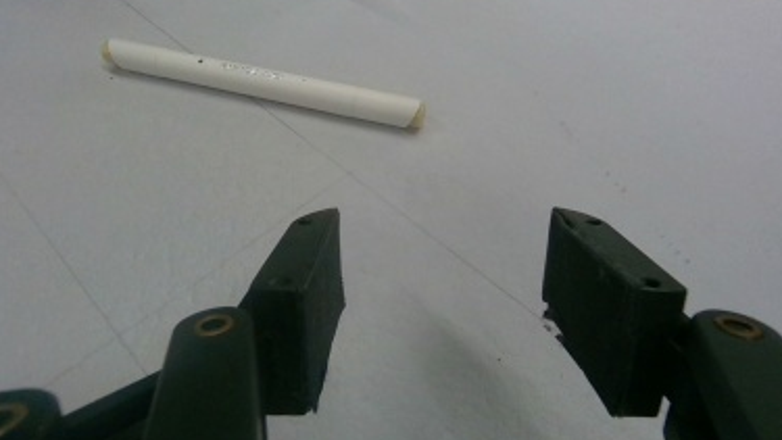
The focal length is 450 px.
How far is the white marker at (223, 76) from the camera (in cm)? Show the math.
Real size ≈ 14.5 cm
Edges: (103, 52), (424, 116)
Apparent size = √((424 − 103)² + (116 − 52)²) = 327 px
Distance from the camera = focal length × real size / apparent size = 450 × 14.5 / 327 = 20.0 cm
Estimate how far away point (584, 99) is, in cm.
21.3
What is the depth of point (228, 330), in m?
0.067
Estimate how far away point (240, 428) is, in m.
0.050
